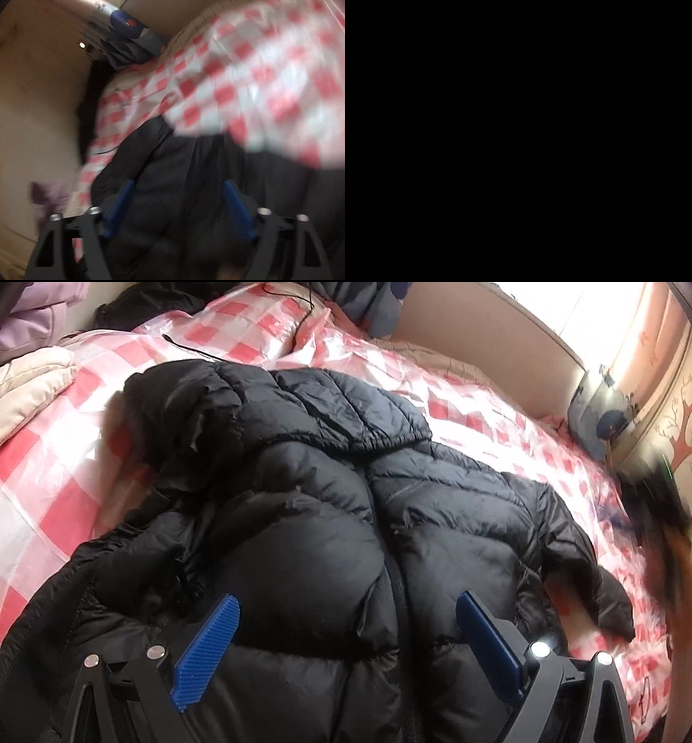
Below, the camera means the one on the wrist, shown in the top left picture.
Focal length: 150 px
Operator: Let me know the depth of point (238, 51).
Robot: ~33.7 cm
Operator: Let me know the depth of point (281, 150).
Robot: ~18.4 cm
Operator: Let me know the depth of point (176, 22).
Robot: ~66.6 cm
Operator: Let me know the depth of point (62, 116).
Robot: ~91.4 cm
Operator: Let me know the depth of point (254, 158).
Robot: ~22.0 cm
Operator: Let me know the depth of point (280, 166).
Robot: ~17.9 cm
